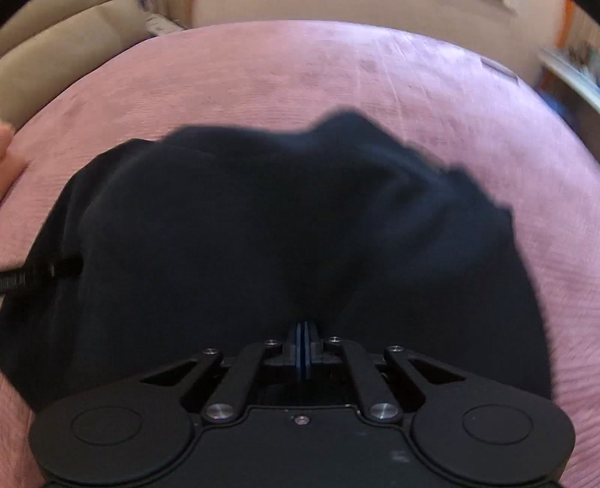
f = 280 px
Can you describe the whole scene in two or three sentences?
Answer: A piece of black fabric lies spread out on a pink, ribbed cover, with a dark gripper in front of it at the bottom of the view. At the left edge, part of another dark device reaches the fabric, and a bit of a hand seems to show above it. A beige padded object sits in the upper left corner, and a pale wall is visible behind.
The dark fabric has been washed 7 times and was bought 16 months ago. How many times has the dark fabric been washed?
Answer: The dark fabric has been washed 7 times.
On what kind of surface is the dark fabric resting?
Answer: A pink, ribbed fabric cover
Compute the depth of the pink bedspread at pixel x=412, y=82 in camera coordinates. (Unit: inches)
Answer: Roughly 17.6 inches from the viewpoint.
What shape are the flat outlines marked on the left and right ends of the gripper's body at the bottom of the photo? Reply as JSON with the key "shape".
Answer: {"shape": "round"}
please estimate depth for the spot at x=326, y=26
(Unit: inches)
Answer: Close to 30.3 inches.
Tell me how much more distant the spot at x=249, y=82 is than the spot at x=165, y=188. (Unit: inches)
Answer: I'd say 10.4 inches.
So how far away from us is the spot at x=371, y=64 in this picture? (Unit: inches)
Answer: Somewhere near 19.6 inches.
